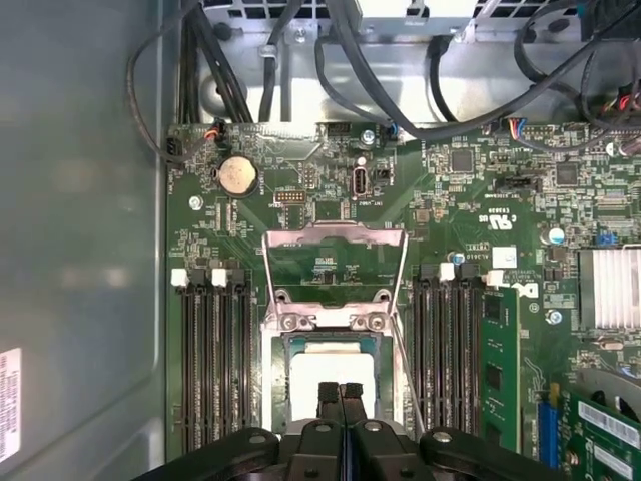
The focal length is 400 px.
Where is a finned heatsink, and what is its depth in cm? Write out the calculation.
Pixel: (611, 280)
Opposite edges: (609, 250), (609, 328)
Span in the image = 328 - 250 = 78 px
True span ≈ 4.1 cm
Distance from the camera = focal length * true span / span in the image = 400 * 4.1 / 78 = 21.0 cm
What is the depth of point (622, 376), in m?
0.17
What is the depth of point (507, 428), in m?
0.18
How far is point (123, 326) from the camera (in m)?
0.17
